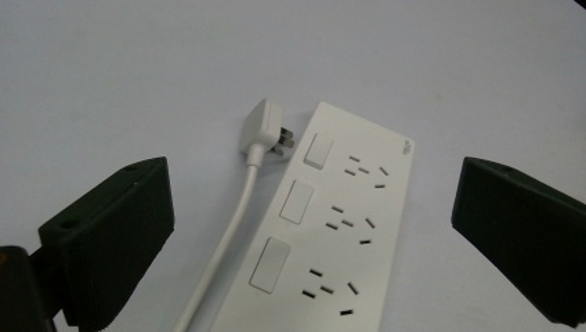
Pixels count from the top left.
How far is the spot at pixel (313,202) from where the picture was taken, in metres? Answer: About 0.20 m.
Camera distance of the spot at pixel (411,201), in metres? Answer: The spot at pixel (411,201) sits about 0.24 m away.
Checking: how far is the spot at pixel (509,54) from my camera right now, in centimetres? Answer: The depth is 38 cm.
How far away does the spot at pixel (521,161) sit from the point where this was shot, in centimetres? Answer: Close to 28 cm.
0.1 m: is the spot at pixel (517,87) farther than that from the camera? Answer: Yes.
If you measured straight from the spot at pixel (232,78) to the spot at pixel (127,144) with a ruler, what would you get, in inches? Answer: It's about 4 in.
